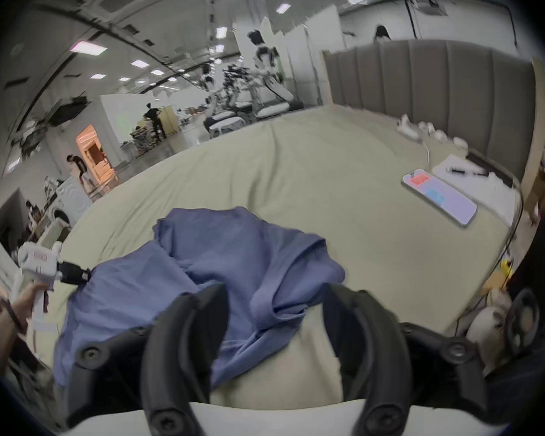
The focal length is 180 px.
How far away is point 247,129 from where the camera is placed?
889 mm

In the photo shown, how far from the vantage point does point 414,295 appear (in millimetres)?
139

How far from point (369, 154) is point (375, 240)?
259mm

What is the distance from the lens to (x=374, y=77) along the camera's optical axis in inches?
21.09

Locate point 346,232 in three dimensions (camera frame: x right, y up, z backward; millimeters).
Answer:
(101, -20, -231)

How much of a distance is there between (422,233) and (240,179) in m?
0.383

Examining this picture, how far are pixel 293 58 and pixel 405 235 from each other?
14.128ft

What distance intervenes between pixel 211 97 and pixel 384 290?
4.106m

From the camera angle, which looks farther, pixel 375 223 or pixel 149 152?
pixel 149 152

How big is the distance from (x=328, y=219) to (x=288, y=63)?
4.609 metres

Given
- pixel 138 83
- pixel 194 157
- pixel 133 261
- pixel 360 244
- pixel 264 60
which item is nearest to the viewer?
pixel 360 244

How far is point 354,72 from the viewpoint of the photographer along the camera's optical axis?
0.627m

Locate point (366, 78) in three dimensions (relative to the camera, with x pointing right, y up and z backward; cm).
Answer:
(43.8, 64.0, -58.1)

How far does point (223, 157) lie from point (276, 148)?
20.0cm

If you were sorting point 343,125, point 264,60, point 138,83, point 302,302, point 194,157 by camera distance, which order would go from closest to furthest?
point 302,302, point 343,125, point 194,157, point 264,60, point 138,83

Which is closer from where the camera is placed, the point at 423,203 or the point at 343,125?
the point at 423,203

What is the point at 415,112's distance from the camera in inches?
17.44

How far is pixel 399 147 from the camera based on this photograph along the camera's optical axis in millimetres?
365

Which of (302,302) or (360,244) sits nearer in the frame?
(302,302)

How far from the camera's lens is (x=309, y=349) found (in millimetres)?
135

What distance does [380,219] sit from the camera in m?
0.228

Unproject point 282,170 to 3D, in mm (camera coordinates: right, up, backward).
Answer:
(23, 108, -400)

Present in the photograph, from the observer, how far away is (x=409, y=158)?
320mm
